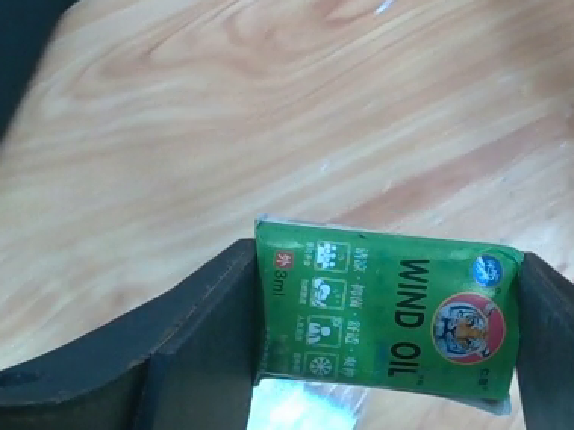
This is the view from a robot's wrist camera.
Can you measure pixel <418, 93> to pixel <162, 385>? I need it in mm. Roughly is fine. 236 mm
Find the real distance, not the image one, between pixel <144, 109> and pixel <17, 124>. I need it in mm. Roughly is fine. 57 mm
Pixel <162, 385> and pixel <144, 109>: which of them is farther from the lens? pixel <144, 109>
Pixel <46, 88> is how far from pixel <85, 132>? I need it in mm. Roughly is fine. 27 mm
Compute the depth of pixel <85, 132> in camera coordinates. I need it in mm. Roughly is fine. 312 mm
